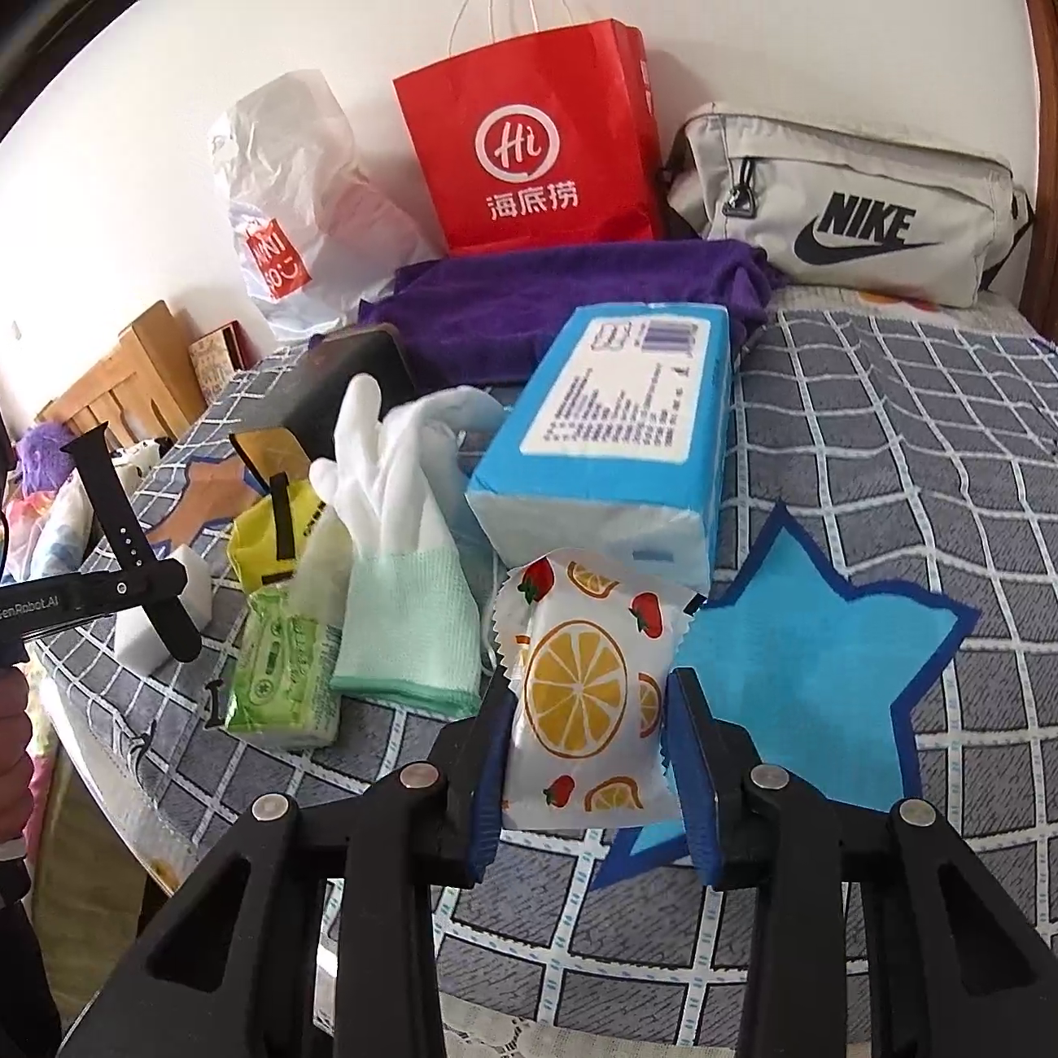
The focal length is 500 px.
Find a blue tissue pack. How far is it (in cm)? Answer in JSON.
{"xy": [605, 456], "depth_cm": 17.6}
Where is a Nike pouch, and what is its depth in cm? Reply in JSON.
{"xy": [880, 211], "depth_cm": 30.6}
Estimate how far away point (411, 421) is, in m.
0.197
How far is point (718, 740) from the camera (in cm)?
8.8
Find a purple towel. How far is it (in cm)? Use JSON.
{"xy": [478, 321], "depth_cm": 40.8}
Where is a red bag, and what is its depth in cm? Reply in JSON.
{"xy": [536, 145], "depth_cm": 34.9}
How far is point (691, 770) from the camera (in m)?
0.087
